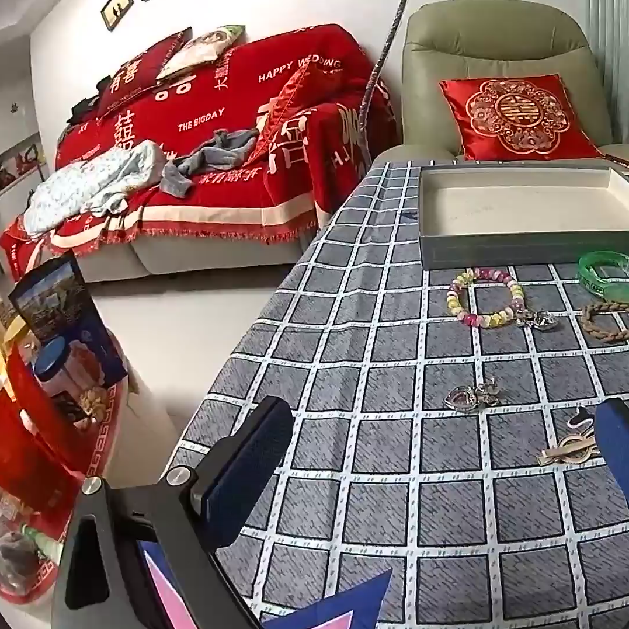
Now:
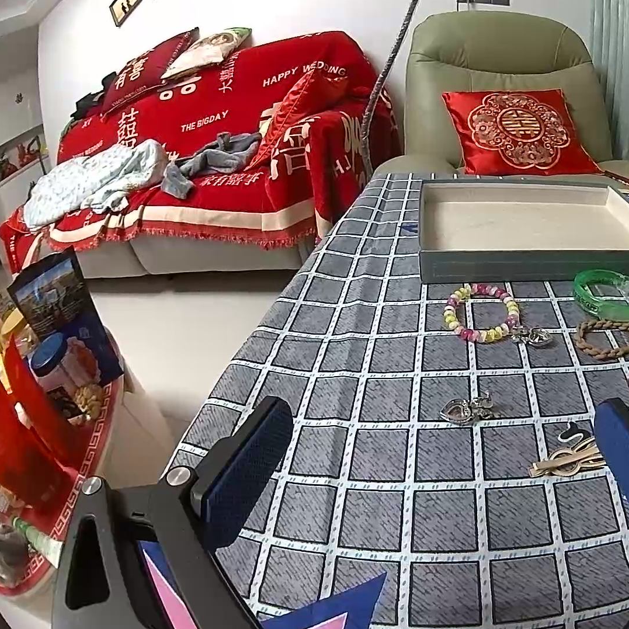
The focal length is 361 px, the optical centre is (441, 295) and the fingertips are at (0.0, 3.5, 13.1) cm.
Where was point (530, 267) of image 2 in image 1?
[533, 249]
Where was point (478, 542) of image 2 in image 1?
[486, 535]
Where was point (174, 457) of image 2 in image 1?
[174, 455]
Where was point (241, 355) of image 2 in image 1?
[240, 349]
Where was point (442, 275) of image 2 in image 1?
[443, 260]
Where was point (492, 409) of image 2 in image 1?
[498, 396]
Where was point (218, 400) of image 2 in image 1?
[218, 395]
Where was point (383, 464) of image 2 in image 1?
[387, 456]
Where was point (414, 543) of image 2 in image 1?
[421, 537]
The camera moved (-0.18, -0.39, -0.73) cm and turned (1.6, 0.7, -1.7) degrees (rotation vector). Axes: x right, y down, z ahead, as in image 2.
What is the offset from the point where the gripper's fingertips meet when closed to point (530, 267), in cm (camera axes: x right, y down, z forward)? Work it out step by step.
In image 1: (533, 249)
Lens distortion: small
With the camera's turn undone = (533, 249) rotated by (-1.6, -0.7, 1.7) degrees = (529, 262)
Parallax in y = 262 - 267 = -5 px, too small to triangulate
Estimated depth ≈ 33.5 cm
Right of the camera ≈ 8.5 cm
Down from the camera ≈ -2.7 cm
Offset = (right, down, depth) - fingertips = (8.5, -2.7, 33.5) - (0.0, 3.5, 13.1) = (8.5, -6.2, 20.4) cm
If I closed now, would that point be between the fingertips? no
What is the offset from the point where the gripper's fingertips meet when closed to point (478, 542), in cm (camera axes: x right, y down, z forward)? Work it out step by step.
In image 1: (486, 535)
Lens distortion: too large to triangulate
Estimated depth ≈ 15.3 cm
Right of the camera ≈ 1.9 cm
Down from the camera ≈ 12.7 cm
Offset = (right, down, depth) - fingertips = (1.9, 12.7, 15.3) - (0.0, 3.5, 13.1) = (1.9, 9.2, 2.2) cm
If I closed now, would that point be between the fingertips? no
